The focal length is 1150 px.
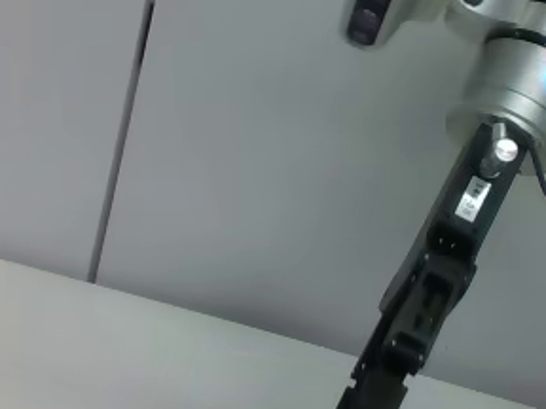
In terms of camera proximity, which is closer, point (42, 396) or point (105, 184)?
point (42, 396)

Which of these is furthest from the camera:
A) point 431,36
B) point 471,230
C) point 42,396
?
point 431,36

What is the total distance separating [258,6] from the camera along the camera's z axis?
0.771 meters

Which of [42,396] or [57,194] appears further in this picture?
[57,194]

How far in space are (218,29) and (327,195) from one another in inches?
5.34

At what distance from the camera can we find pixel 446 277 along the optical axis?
50.6 cm

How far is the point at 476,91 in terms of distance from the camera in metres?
0.546

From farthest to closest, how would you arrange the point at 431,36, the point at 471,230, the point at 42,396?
the point at 431,36 → the point at 42,396 → the point at 471,230

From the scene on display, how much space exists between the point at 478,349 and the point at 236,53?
0.875 feet

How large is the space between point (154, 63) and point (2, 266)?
177mm

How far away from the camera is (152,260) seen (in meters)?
0.821

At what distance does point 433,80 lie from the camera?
77.0 cm

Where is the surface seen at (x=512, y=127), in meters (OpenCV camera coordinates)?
(0.111, -0.035, 0.529)

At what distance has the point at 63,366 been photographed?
2.220 feet

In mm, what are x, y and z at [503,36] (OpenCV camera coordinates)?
(113, -82, 562)

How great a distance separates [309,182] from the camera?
79.6 centimetres

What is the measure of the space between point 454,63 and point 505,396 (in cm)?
23.9

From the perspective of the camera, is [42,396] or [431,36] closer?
[42,396]

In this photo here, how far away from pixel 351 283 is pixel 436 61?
0.166m

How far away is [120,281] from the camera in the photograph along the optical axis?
82.6cm

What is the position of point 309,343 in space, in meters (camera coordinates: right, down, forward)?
(0.026, 0.099, 0.819)

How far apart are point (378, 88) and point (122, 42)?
176 mm

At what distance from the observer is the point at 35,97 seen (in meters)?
0.804
